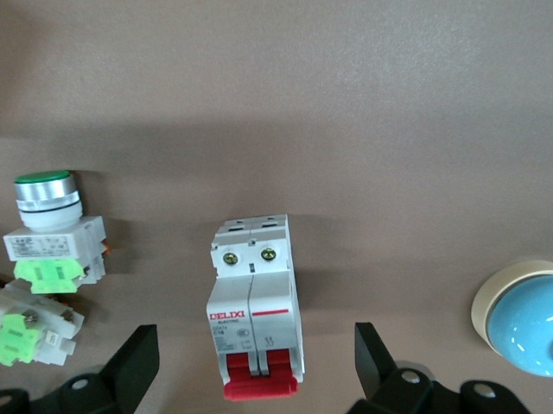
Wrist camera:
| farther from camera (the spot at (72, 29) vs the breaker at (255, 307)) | The spot at (72, 29) |
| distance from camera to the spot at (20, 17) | 6.5 inches |
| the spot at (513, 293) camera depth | 7.3 inches |
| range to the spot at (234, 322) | 5.5 inches |
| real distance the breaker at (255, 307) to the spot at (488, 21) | 6.9 inches |
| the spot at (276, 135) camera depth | 7.1 inches |
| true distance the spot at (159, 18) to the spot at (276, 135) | 3.2 inches |
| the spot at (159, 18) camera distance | 6.5 inches |
